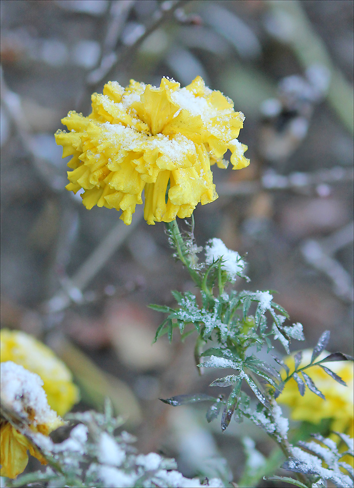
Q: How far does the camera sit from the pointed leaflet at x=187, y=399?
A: approximately 21.5 centimetres
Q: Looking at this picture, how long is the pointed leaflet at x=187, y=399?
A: approximately 2.0 centimetres
